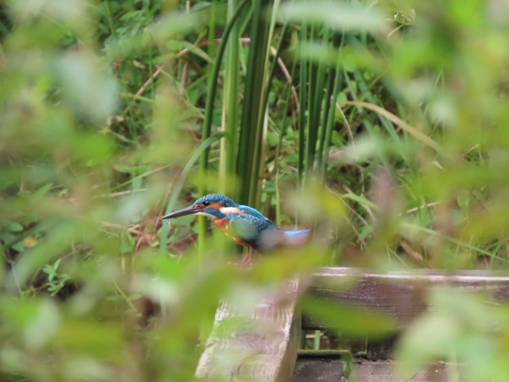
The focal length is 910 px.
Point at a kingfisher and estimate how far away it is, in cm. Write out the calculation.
Pixel: (241, 224)
Opposite edges: (163, 216), (301, 242)
Size in pixels = √((301 − 163)² + (242 − 216)²) = 140 px
True size ≈ 15.5 cm
Depth = focal length × true size / size in pixels = 910 × 15.5 / 140 = 100.8 cm
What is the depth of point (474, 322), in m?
0.53
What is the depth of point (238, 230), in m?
0.99
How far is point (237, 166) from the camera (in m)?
1.18
